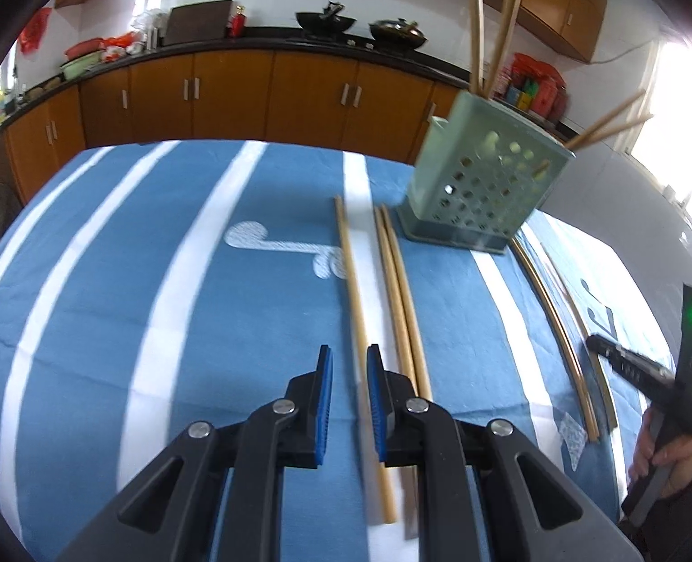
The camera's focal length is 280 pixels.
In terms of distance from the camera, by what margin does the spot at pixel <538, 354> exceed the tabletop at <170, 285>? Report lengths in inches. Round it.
1 inch
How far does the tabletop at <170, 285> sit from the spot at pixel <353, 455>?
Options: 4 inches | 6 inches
6 inches
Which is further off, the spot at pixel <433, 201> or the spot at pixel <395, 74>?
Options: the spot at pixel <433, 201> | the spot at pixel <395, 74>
the spot at pixel <395, 74>
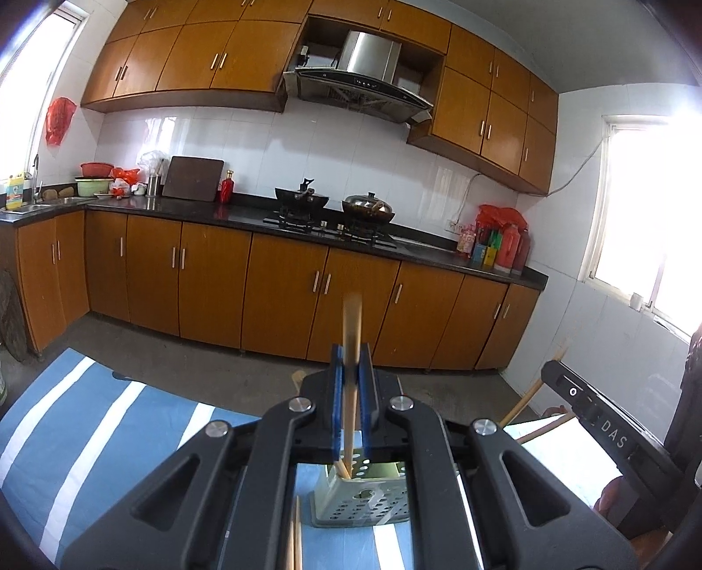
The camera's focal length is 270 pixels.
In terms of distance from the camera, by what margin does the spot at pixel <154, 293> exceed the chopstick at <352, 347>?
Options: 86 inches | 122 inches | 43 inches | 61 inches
43 inches
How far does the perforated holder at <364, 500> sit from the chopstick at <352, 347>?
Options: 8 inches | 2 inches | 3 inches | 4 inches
8 inches
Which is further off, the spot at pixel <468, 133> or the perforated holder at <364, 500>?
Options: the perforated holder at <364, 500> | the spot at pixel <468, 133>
the spot at pixel <468, 133>
